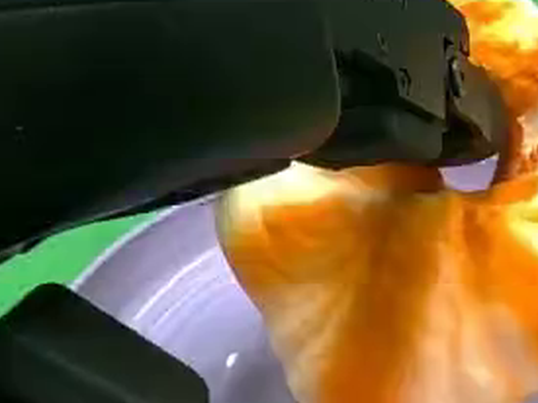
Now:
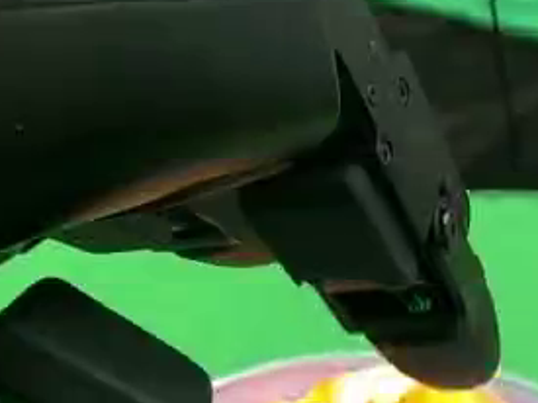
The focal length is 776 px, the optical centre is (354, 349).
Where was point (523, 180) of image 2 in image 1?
out of view
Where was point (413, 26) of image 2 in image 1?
out of view
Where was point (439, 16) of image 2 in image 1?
out of view
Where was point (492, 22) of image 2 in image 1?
out of view
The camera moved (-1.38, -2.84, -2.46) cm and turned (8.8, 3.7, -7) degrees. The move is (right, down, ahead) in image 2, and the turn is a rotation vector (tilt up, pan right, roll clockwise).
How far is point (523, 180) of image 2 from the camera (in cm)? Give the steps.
In image 1: out of view, so can't triangulate
Depth by eye ≈ 99.2 cm
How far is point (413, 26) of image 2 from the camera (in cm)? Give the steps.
In image 1: out of view, so can't triangulate
Depth by eye ≈ 87.0 cm
